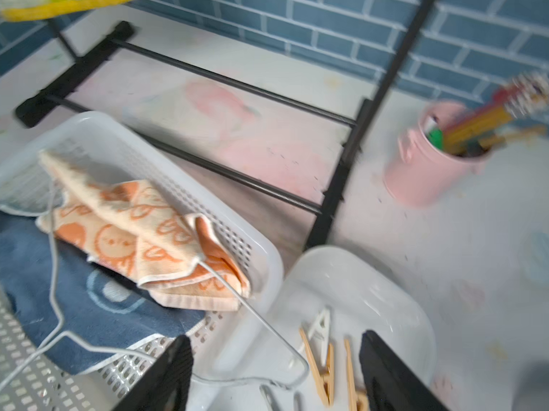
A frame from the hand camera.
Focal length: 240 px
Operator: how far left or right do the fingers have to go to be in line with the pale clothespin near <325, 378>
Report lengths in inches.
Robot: right by 2.4
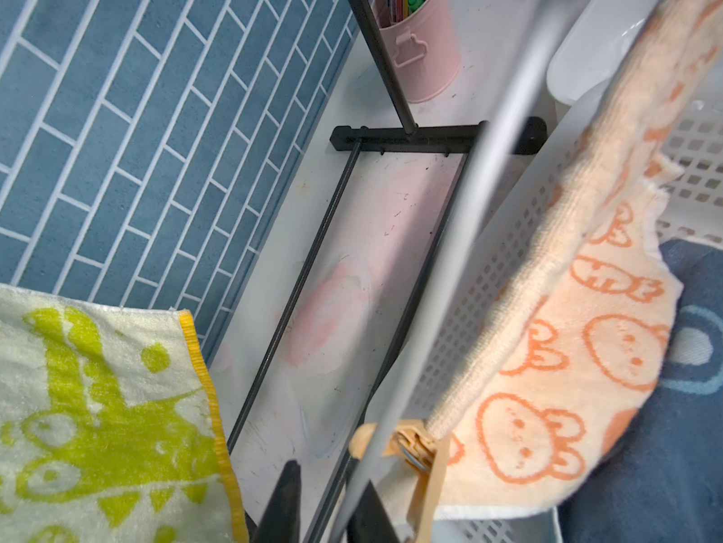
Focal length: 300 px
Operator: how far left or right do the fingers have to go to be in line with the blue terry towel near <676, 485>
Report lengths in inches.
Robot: right by 8.0
